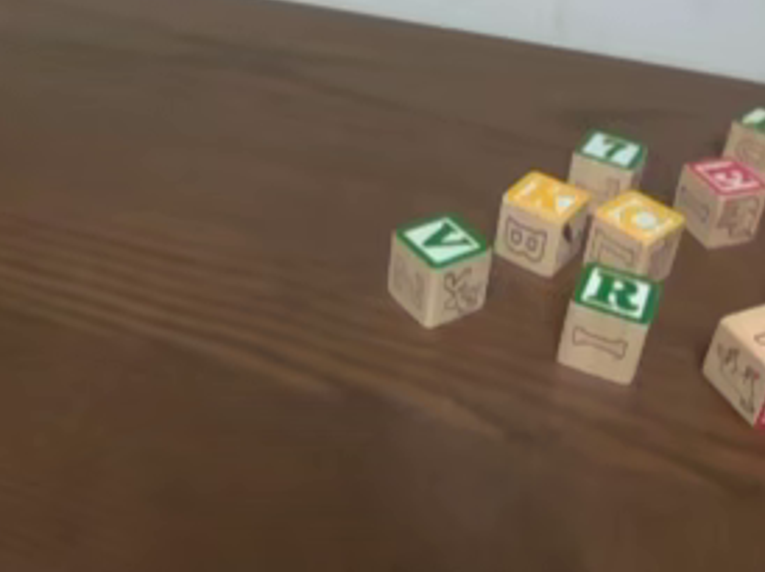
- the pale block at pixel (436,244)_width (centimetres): 4
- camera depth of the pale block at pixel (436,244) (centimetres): 36
